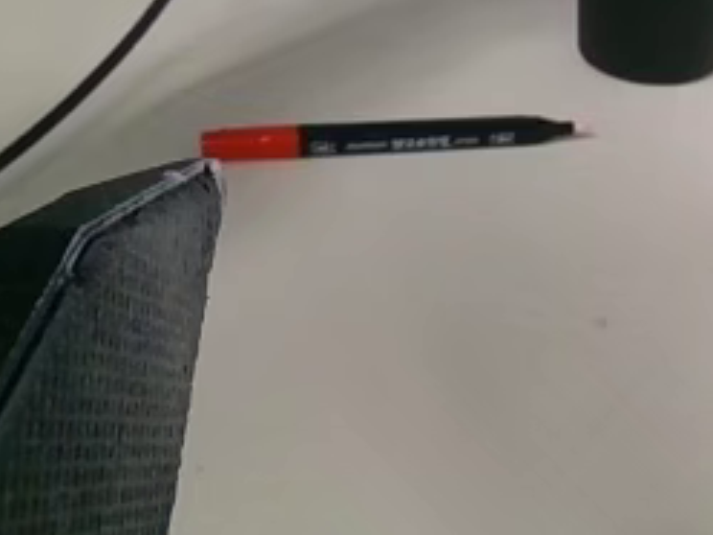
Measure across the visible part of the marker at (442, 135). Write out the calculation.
True size ≈ 12.8 cm
Opposite edges: (202, 146), (575, 130)
Size in pixels = √((575 - 202)² + (146 - 130)²) = 373 px
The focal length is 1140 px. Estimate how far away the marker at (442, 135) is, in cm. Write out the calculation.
Distance = focal length · true size / size in pixels = 1140 · 12.8 / 373 = 39.1 cm
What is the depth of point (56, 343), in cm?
6.8
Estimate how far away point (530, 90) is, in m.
0.435
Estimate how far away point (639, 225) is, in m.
0.358
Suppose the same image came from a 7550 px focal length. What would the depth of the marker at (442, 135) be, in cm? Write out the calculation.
Distance = focal length · true size / size in pixels = 7550 · 12.8 / 373 = 259.1 cm
